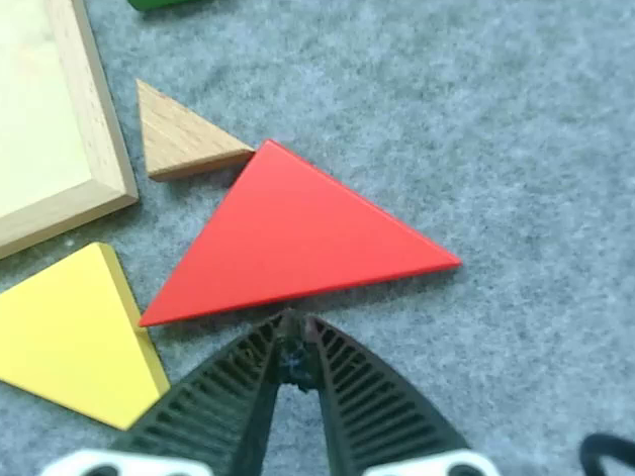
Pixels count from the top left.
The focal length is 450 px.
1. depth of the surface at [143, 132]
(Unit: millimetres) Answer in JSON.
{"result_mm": 143}
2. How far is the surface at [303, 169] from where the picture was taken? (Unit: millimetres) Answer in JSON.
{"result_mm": 134}
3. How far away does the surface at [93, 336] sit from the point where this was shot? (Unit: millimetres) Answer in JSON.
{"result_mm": 138}
